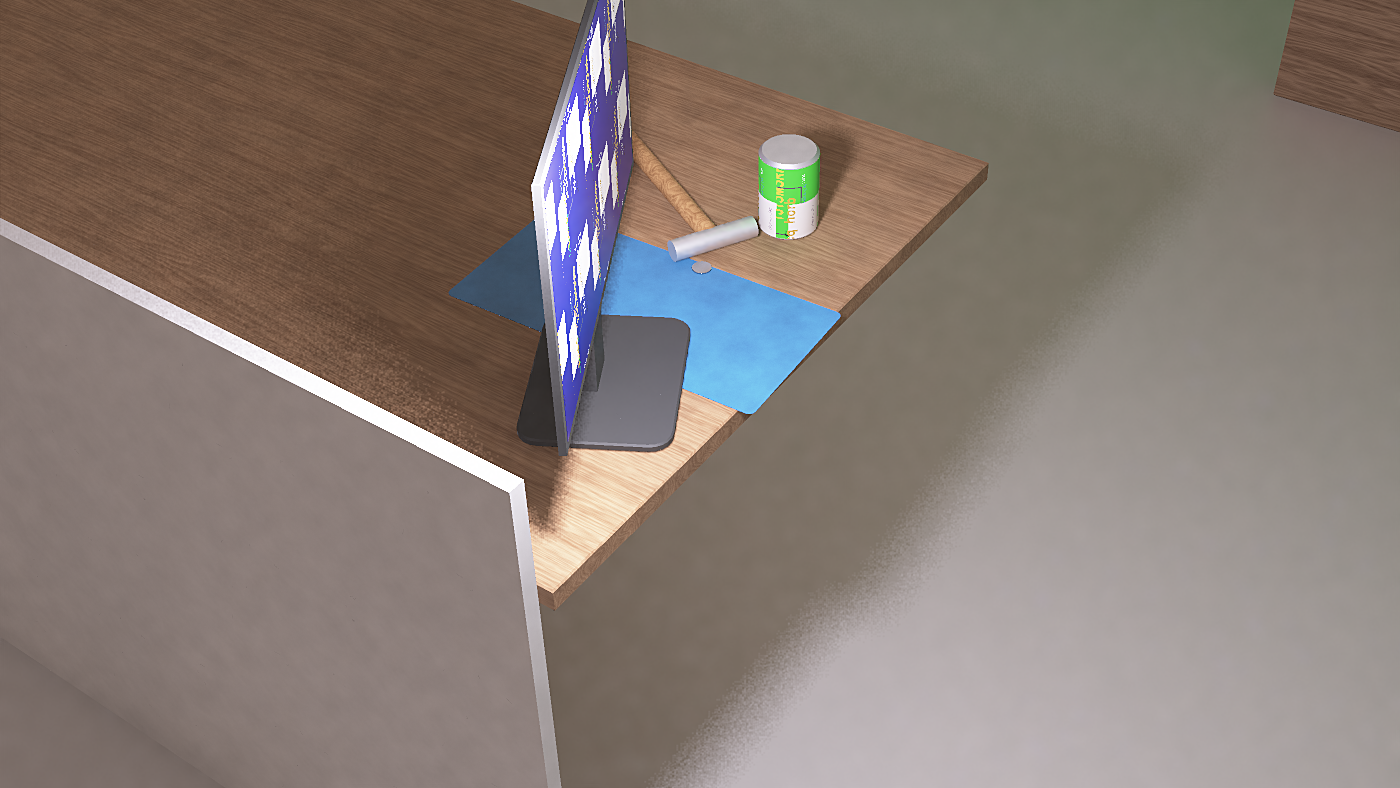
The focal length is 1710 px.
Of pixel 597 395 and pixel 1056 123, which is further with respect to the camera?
pixel 1056 123

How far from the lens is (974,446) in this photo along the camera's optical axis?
9.448ft

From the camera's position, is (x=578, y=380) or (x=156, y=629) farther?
(x=156, y=629)

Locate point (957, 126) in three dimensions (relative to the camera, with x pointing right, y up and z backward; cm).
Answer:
(54.8, 56.9, -363.2)

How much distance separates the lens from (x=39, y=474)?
213.6 centimetres

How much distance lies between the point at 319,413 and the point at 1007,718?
1.233 metres

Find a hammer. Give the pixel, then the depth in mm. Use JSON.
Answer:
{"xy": [690, 211], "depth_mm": 2096}

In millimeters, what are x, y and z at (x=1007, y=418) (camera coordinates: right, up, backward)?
(528, -42, -2931)

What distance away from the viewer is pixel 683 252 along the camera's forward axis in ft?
6.710

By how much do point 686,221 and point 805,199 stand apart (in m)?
0.154

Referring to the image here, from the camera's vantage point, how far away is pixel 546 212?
145.2cm

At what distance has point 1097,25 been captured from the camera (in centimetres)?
394.5

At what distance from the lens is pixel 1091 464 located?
2.841 meters

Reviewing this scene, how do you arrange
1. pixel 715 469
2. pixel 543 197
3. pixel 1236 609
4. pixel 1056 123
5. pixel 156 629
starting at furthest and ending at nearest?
pixel 1056 123, pixel 715 469, pixel 1236 609, pixel 156 629, pixel 543 197

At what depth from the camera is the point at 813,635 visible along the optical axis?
257.3 centimetres

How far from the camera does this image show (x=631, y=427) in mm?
1821

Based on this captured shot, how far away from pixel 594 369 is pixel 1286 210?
6.629 ft

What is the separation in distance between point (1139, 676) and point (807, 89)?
1.709m

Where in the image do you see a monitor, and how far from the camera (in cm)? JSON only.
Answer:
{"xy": [579, 264], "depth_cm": 163.9}
